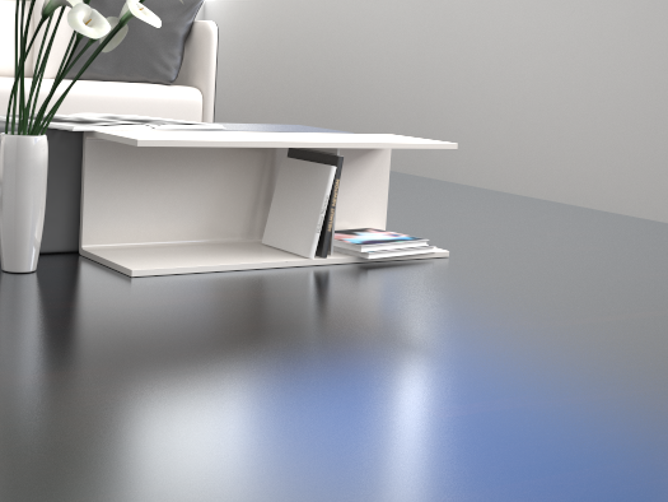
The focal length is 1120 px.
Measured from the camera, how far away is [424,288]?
2.65 metres

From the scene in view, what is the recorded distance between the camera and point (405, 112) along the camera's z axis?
5482mm

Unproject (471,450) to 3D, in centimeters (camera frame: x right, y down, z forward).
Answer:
(19, 27, 155)

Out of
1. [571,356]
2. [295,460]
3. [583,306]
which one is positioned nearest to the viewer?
[295,460]

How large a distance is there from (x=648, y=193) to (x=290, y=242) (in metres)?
1.90

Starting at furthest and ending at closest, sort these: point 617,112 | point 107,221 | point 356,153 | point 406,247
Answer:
point 617,112, point 356,153, point 406,247, point 107,221

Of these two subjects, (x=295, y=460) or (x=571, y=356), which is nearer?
(x=295, y=460)

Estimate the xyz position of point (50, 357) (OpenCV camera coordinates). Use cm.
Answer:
(-47, 18, 185)

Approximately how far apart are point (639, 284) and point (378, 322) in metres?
0.93

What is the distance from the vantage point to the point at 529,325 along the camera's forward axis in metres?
2.34

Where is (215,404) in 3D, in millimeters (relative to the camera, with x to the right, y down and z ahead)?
(-176, 226, 1666)

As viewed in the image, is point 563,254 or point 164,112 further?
point 164,112

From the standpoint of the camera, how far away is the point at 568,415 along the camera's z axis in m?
1.74

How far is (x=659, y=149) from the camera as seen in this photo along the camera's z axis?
13.9 feet

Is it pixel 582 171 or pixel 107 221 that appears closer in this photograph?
pixel 107 221

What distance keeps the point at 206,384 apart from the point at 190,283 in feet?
2.56

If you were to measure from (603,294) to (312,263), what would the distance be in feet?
2.35

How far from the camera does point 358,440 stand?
156 cm

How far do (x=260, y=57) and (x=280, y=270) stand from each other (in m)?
4.06

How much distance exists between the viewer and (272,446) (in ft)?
4.94

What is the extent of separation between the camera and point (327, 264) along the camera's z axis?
2.87 m

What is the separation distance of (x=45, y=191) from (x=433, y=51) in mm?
3107

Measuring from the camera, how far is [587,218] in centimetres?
419
